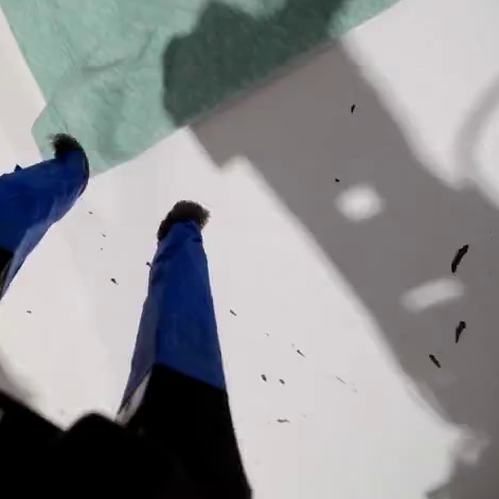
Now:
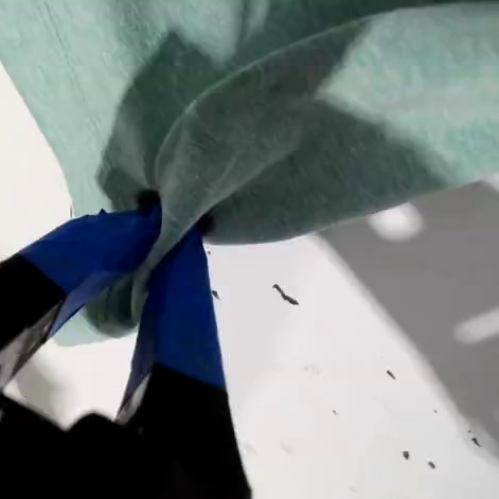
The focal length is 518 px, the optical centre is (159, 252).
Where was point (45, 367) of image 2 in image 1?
[14, 379]
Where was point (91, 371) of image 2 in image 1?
[47, 370]
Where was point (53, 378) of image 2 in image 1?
[22, 388]
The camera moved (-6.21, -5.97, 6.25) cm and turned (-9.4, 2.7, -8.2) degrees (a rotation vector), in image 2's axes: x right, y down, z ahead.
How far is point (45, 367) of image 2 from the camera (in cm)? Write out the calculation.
In image 1: (14, 379)
Lens distortion: small
Corrected for the turn = (14, 379) rotated by (9.4, -2.7, 8.2) degrees = (-20, 270)
Shift in y = 270 - 367 = -97 px
Pixels from centre = 270 - 252 = 18 px
Depth = (focal length * move down - pixels from centre * move ahead) / shift = (518 * (-5.97) - 18 * 6.25) / (-97) = (-3092.46 - 112.5) / (-97) = -3204.96 / (-97) = 33.0 cm
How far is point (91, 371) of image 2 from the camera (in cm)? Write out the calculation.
In image 1: (47, 370)
Lens distortion: small
Corrected for the turn = (47, 370) rotated by (9.4, -2.7, 8.2) degrees = (14, 266)
Shift in y = 266 - 371 = -105 px
Pixels from centre = 266 - 252 = 14 px
Depth = (focal length * move down - pixels from centre * move ahead) / shift = (518 * (-5.97) - 14 * 6.25) / (-105) = (-3092.46 - 87.5) / (-105) = -3179.96 / (-105) = 30.3 cm
